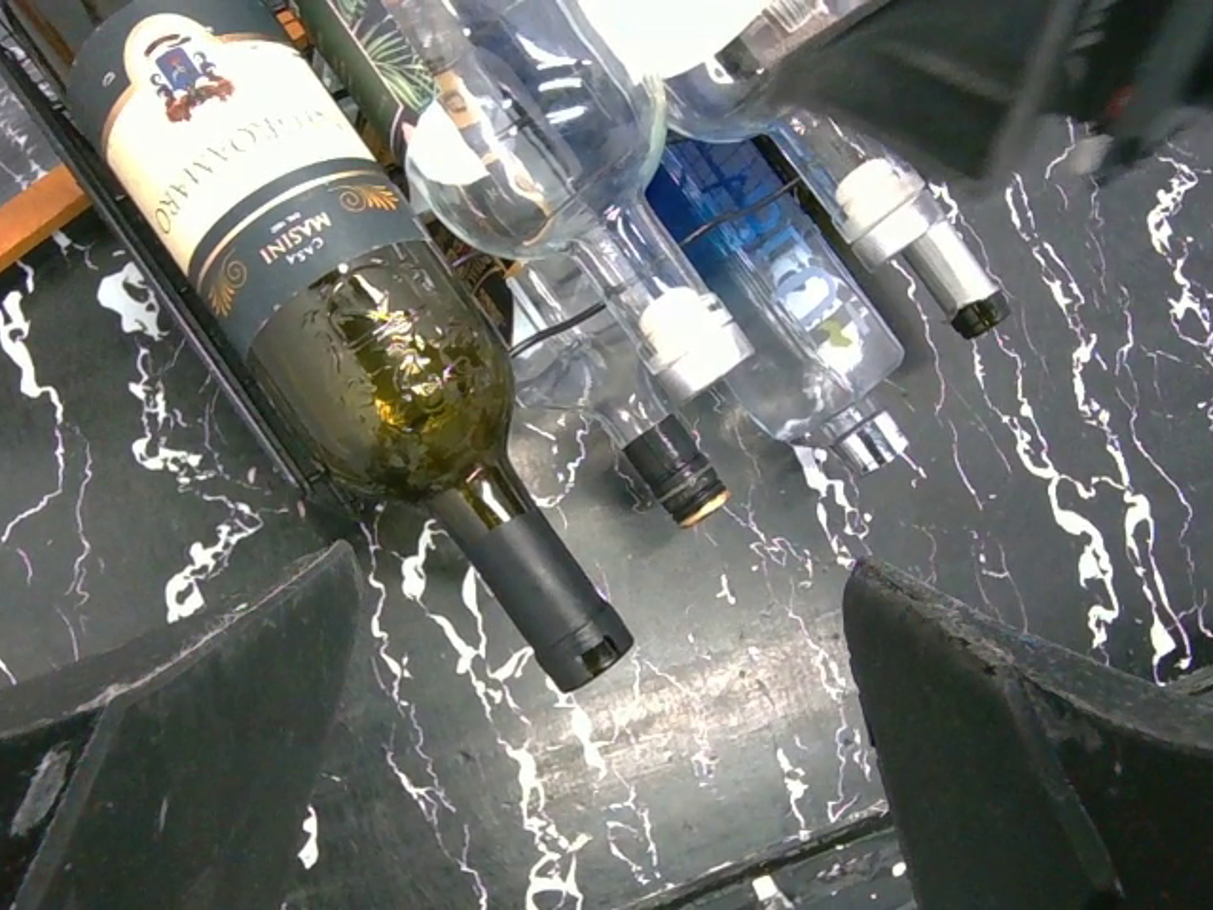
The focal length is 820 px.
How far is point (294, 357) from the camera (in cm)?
24.2
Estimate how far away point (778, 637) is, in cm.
43.4
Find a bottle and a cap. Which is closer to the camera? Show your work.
Bottle: at (264, 194), depth ≈ 23.7 cm
Cap: at (666, 455), depth ≈ 37.0 cm
Compare the depths: 23.7 < 37.0
Answer: bottle
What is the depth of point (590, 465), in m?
0.43
